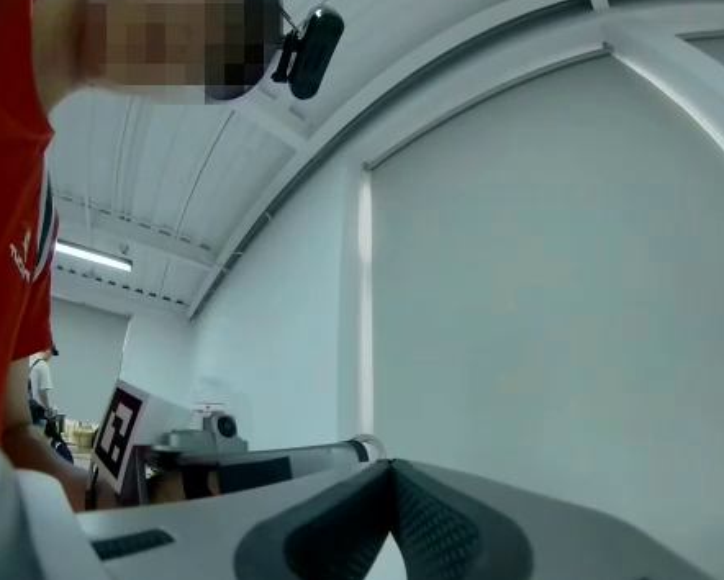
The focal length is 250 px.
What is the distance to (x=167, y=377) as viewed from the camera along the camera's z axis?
10.428 ft

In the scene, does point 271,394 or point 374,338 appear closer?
point 374,338

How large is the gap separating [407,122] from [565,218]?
3.285ft

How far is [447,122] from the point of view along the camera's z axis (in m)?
1.200

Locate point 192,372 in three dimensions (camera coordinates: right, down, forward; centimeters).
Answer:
(-242.8, 106.3, 304.5)

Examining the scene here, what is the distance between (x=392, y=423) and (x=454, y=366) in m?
0.319

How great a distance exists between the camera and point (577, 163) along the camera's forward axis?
0.664 m

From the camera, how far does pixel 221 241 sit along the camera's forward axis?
255.5 cm

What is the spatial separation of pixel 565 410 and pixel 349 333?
77.8cm

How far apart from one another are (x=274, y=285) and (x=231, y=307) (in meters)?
0.902

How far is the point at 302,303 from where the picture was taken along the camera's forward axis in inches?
46.88

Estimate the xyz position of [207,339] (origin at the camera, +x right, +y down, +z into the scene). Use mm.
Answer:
(-1826, 520, 2651)

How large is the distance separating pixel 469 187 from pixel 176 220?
8.552 feet

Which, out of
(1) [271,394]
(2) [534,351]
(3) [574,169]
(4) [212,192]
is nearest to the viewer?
(2) [534,351]

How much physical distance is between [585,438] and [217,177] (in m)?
2.626

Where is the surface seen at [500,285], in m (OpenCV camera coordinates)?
(0.443, -0.026, 0.730)

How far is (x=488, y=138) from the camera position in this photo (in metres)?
0.975

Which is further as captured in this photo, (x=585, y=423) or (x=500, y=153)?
(x=500, y=153)

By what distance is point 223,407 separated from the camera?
1308mm

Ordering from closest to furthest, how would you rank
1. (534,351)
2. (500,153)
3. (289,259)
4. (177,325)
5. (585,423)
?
(585,423), (534,351), (500,153), (289,259), (177,325)

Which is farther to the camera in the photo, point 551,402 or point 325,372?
point 325,372

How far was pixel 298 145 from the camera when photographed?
1.524 m

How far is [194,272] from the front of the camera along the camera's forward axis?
303.0cm
